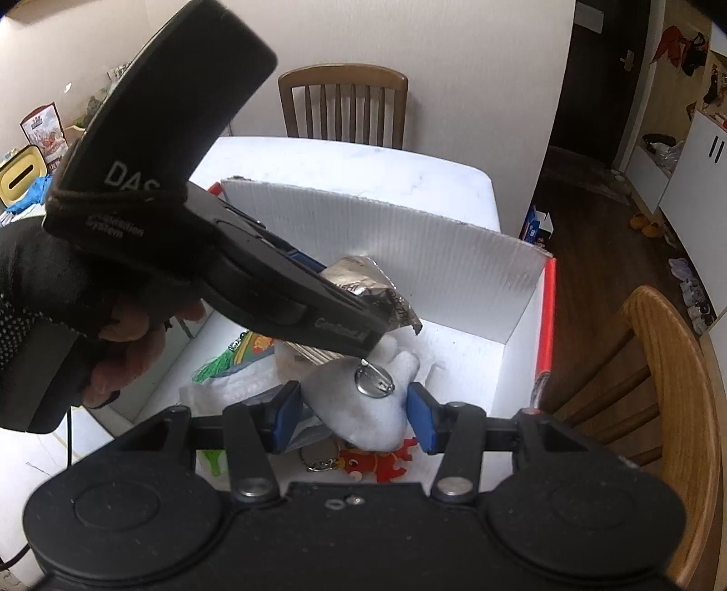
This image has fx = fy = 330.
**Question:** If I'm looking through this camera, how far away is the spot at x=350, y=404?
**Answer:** 0.131 meters, roughly.

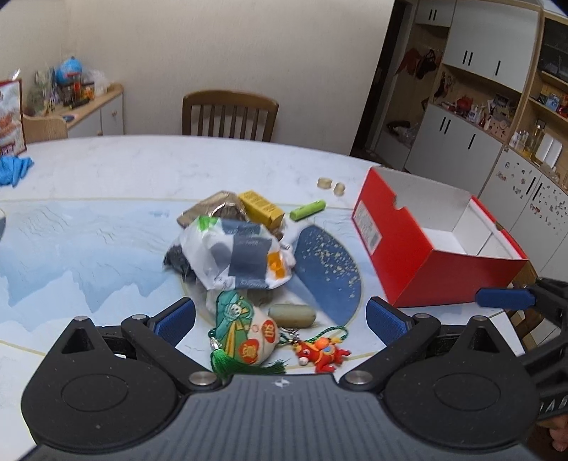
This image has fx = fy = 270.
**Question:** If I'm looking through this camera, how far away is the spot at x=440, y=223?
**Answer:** 0.521 meters, roughly.

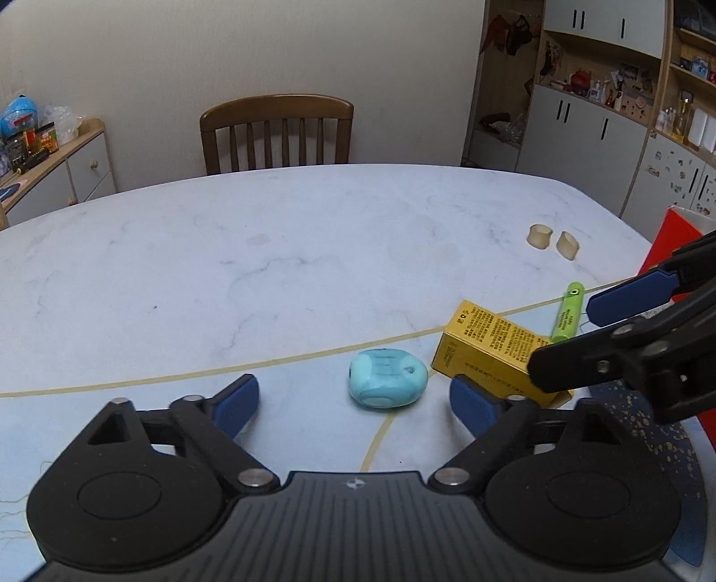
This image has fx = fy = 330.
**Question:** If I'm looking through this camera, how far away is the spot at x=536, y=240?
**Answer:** 0.305 meters, roughly.

